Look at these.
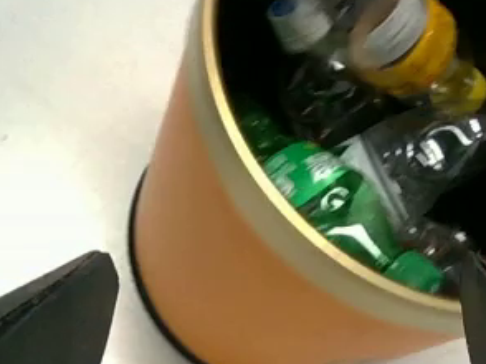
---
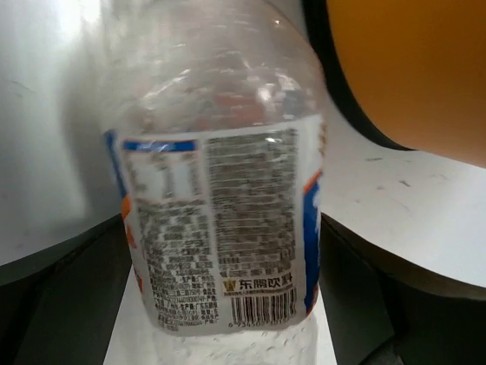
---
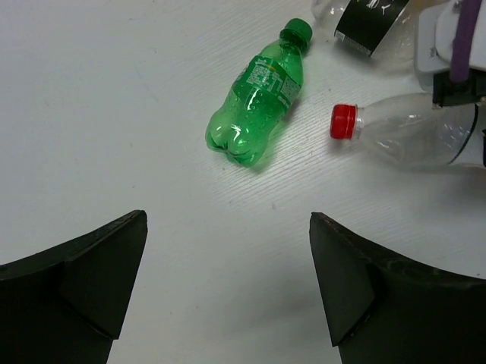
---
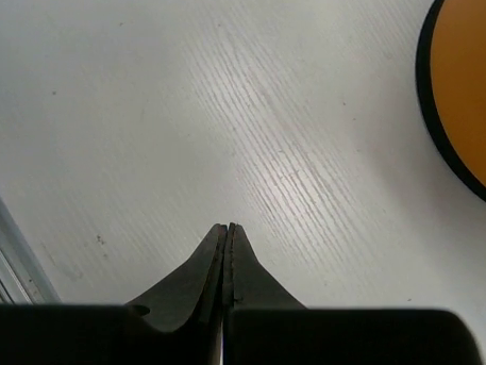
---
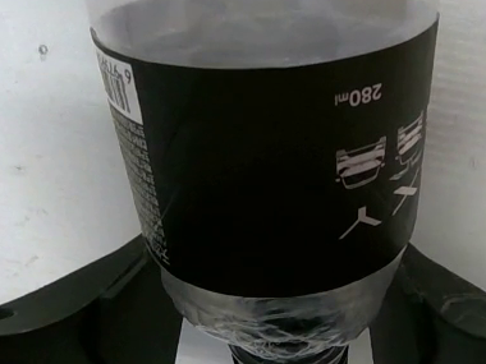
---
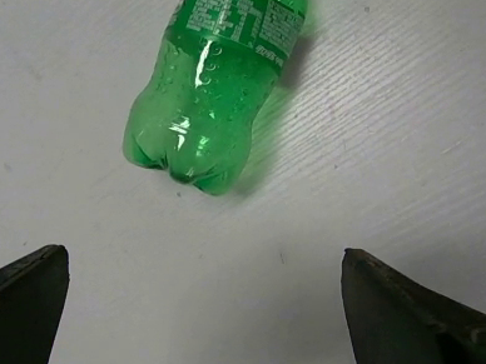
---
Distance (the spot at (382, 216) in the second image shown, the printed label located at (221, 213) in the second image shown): 18.1 cm
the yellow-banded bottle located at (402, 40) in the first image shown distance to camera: 33.0 cm
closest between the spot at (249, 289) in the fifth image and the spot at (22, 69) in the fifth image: The spot at (249, 289) in the fifth image
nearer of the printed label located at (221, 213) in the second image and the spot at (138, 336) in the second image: The printed label located at (221, 213) in the second image
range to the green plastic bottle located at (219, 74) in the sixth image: 22.4 cm
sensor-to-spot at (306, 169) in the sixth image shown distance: 26.9 cm
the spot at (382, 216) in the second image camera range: 24.5 cm
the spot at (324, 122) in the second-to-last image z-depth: 7.7 cm
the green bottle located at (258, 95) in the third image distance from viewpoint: 27.7 cm
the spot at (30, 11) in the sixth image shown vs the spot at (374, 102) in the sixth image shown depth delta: 5.1 cm
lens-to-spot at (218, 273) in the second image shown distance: 10.3 cm
